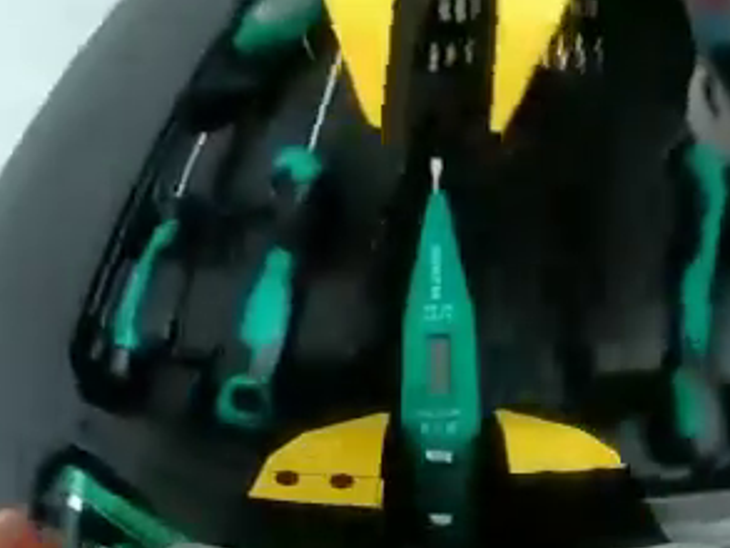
How much distance lies between pixel [315, 220] and pixel [302, 529], point to point (m)? Just the number.
0.132

please estimate depth for pixel [302, 529]
Measure in m. Just the number.
0.071

Where along the depth axis is pixel [315, 220], counting from the camera (m)? Just the number.
0.191

From where this photo was taken, how far away is pixel [576, 33] (m)? Just the number.
0.193

Q: distance between pixel [668, 23] and pixel [726, 48] (m)? Just the number.
0.029

Can you tell how far pixel [43, 145] is from the camera (m)? Just the number.
0.338

I want to know how far pixel [80, 90] is from the camera. Measure in m. Just the number.
0.356

Tell me the distance between pixel [576, 33] and pixel [43, 145]. Measure in m. Just the number.
0.365

